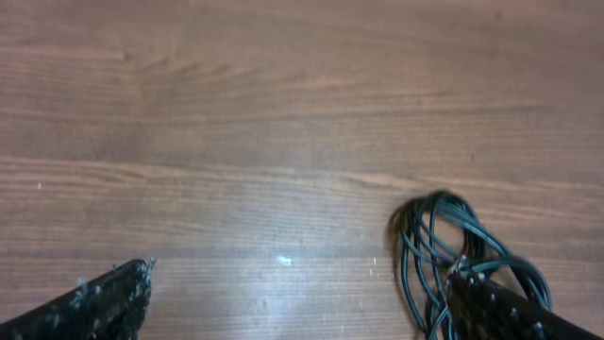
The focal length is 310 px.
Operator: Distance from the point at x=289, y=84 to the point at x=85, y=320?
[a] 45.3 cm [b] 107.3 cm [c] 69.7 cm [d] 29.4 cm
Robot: d
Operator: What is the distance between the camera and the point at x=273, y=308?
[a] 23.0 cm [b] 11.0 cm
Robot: a
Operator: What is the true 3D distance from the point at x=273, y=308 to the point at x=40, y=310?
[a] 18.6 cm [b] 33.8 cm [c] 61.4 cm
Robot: a
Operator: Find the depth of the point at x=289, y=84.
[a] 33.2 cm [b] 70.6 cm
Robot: a
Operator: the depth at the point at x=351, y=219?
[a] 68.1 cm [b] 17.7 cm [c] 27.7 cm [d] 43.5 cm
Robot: c
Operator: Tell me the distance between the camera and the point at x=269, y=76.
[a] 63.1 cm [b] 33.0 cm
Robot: b
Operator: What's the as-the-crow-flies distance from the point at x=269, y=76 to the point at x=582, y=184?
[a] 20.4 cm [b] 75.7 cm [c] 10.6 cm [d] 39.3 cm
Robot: d
